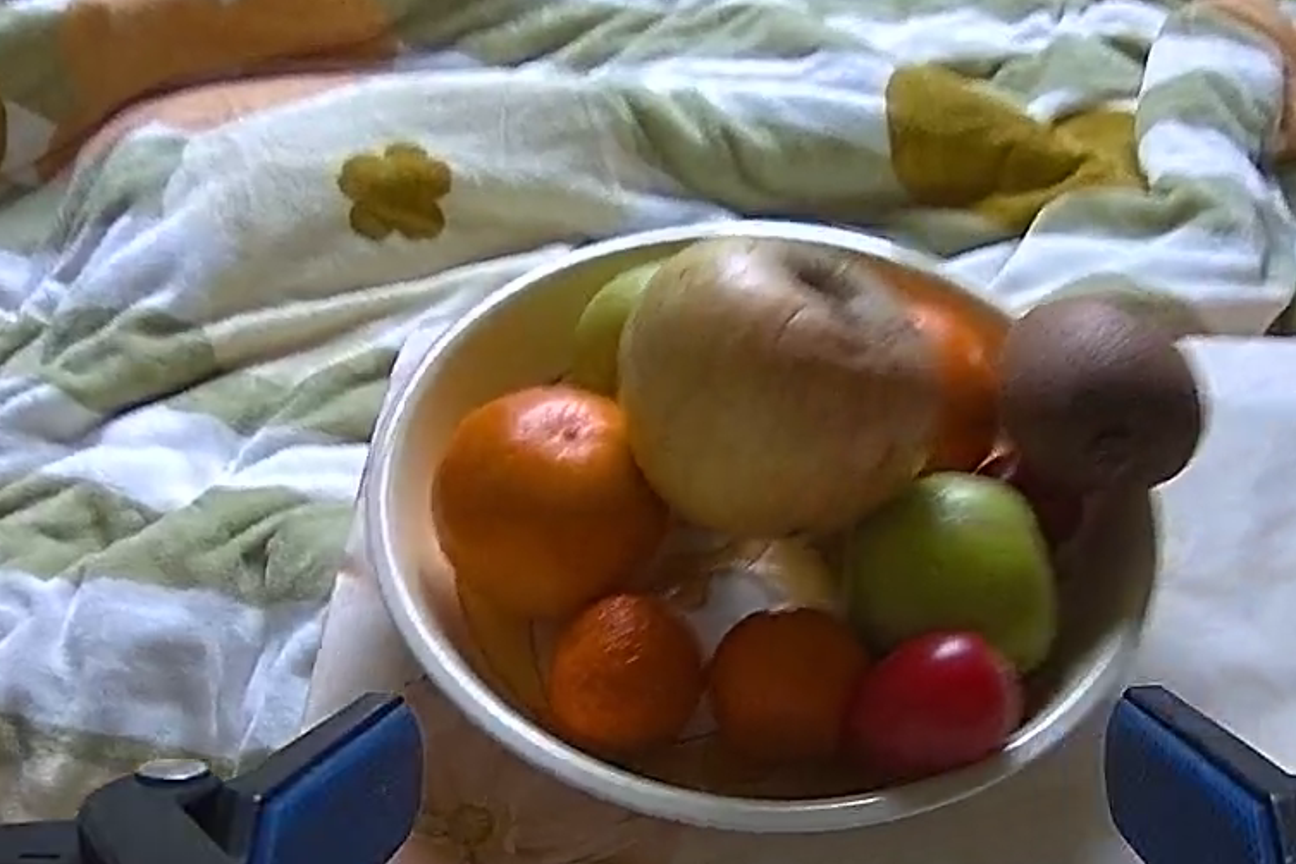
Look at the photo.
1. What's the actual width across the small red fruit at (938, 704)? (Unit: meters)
I'd say 0.035 m.
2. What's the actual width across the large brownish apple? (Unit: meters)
I'd say 0.066 m.
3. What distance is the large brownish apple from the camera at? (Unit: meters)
0.249 m or so.
